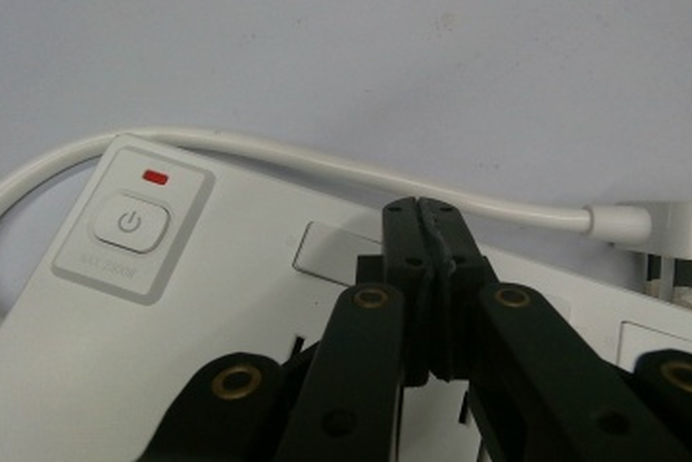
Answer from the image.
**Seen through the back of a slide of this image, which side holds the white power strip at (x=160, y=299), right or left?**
Right.

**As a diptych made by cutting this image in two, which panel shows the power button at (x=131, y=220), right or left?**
Left.

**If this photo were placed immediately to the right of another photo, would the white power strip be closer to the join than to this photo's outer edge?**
Yes.

